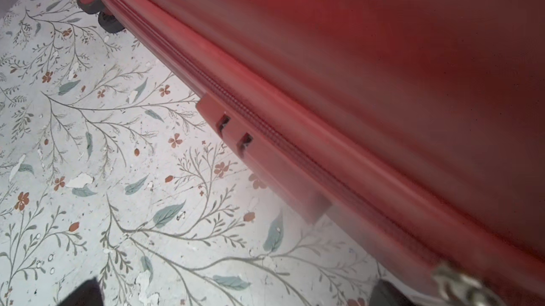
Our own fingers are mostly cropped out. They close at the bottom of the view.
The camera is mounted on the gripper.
For alignment with the zipper teeth at (321, 174), the direction of travel is right.
The distance from the camera to the zipper teeth at (321, 174) is 4.0 inches.
Seen from the wrist camera, the zipper teeth at (321, 174) sits off the gripper axis vertically, at 1.3 inches up.
